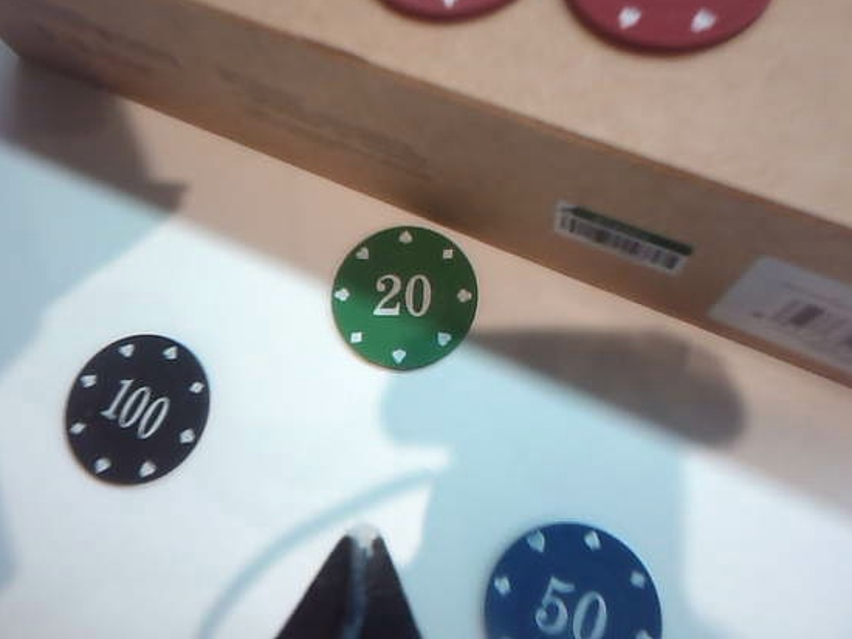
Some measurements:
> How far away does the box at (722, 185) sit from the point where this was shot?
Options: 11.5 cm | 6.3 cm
11.5 cm
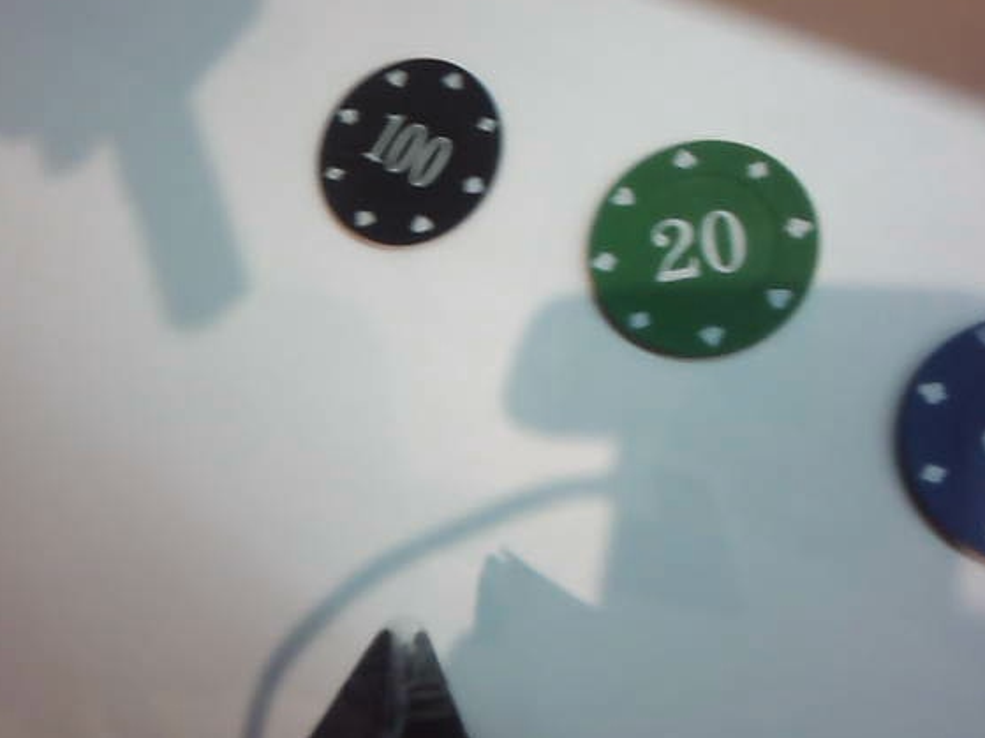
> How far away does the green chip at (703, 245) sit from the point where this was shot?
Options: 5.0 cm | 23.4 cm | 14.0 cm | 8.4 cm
14.0 cm
